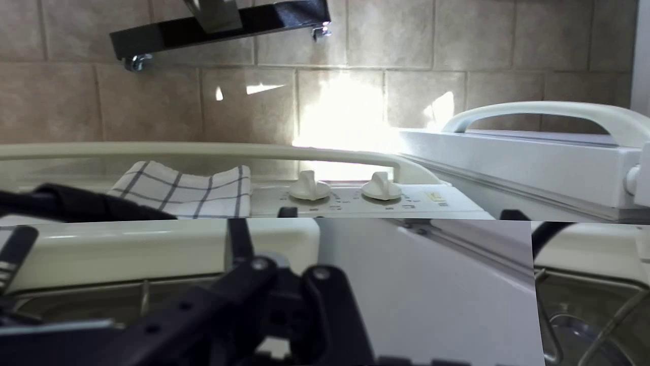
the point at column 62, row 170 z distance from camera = 0.5 meters
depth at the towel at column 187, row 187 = 0.4 meters
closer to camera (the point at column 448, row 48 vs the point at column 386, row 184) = the point at column 386, row 184
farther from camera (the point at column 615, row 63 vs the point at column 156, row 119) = the point at column 615, row 63
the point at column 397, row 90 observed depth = 1.3 meters
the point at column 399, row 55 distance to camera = 1.3 meters
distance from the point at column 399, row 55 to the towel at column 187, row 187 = 1.0 meters
